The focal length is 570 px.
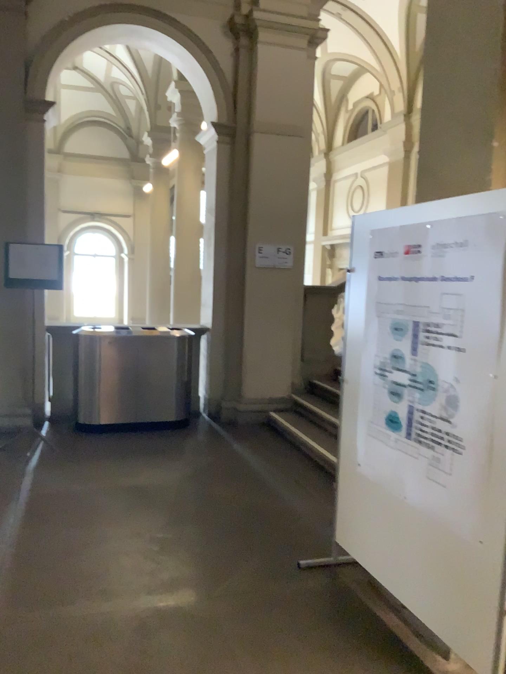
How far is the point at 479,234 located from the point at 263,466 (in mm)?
3097

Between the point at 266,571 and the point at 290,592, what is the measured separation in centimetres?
22

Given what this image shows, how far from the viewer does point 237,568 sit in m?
3.06

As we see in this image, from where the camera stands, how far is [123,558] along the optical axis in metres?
3.13

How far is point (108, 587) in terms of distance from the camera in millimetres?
2844

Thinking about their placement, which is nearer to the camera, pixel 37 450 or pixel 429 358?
pixel 429 358

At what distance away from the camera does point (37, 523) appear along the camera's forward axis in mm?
3510

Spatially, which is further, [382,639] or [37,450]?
[37,450]

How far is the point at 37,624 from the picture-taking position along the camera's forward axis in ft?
8.30

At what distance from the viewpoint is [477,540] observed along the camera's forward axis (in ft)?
6.91

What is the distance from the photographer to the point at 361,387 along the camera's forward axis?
9.70ft

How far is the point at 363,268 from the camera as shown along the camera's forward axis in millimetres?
2852

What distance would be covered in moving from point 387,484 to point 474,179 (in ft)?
4.69

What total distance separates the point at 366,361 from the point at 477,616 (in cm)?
124

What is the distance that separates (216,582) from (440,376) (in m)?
1.58

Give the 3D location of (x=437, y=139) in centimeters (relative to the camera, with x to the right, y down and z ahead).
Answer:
(85, -91, 263)

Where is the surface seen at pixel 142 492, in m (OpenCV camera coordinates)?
(-0.80, 1.13, 4.06)

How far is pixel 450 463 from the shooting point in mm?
2246

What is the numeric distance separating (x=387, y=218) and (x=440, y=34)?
2.88ft

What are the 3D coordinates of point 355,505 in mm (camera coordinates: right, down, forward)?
(540, 907, 3004)
